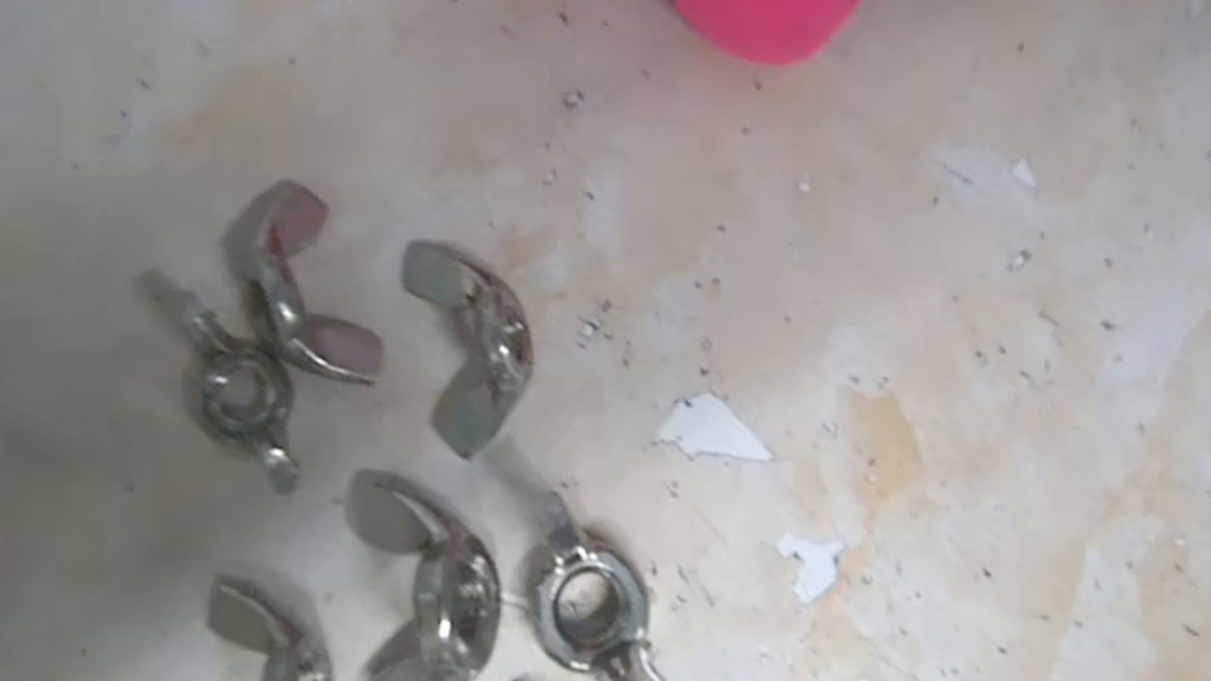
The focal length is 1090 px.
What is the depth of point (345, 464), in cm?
19.0
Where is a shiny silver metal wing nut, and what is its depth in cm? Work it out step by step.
Location: (438, 275)
Edge pixels: (453, 248), (494, 436)
Apparent size = sqrt((494 - 453)**2 + (436 - 248)**2) = 192 px
Real size ~ 3.1 cm
Depth = focal length * real size / apparent size = 1090 * 3.1 / 192 = 17.6 cm
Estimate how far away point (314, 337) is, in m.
0.18
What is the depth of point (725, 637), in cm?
19.4
